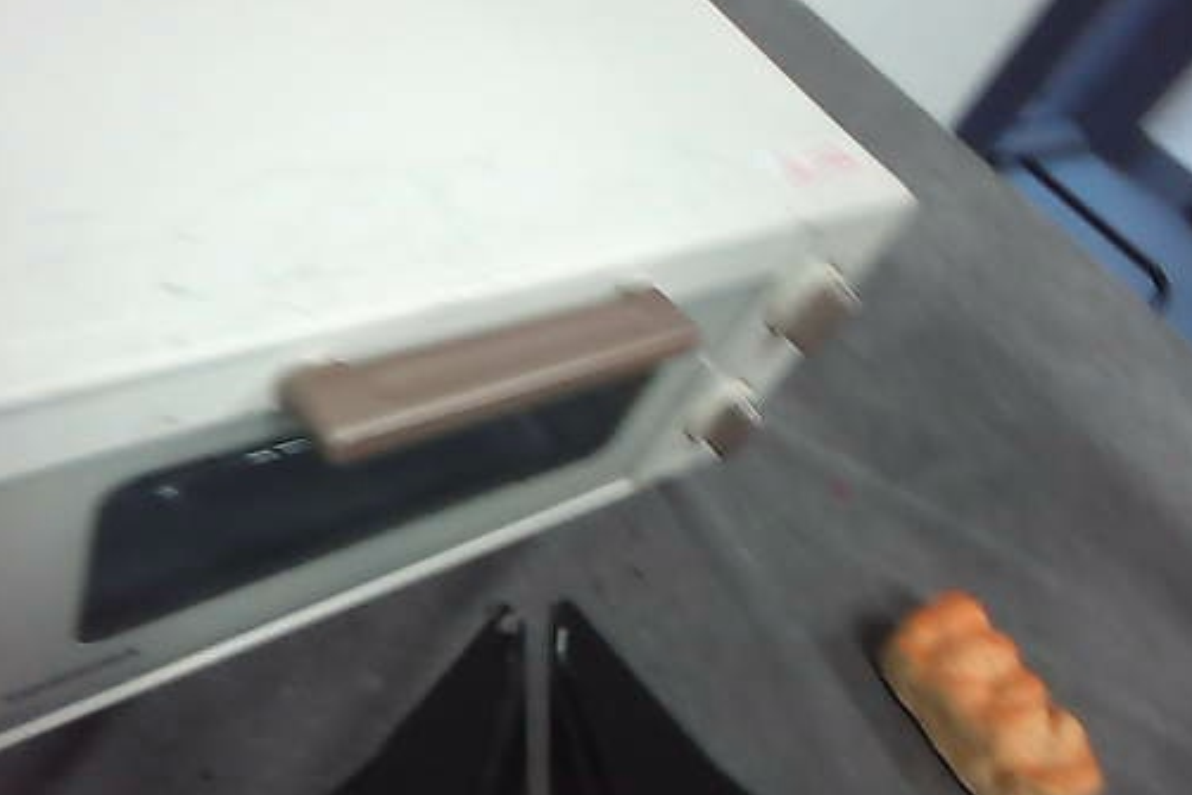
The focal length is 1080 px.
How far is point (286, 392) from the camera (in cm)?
27.4
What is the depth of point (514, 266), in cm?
31.2
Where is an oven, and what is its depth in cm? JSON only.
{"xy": [309, 262], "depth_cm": 28.4}
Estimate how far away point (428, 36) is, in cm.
38.4
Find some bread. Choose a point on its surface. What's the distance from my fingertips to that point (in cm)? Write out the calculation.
Where the fingertips would meet: at (546, 637), depth ≈ 12.3 cm
Bread: at (993, 710), depth ≈ 48.4 cm
Ahead = object depth − fingertip depth = 48.4 − 12.3 = 36.1 cm
Right of the fingertips ≈ 20.2 cm
Down from the fingertips ≈ 11.9 cm
Total distance = √(ahead² + right² + down²) = √(36.1² + 20.2² + 11.9²) = 43.0 cm
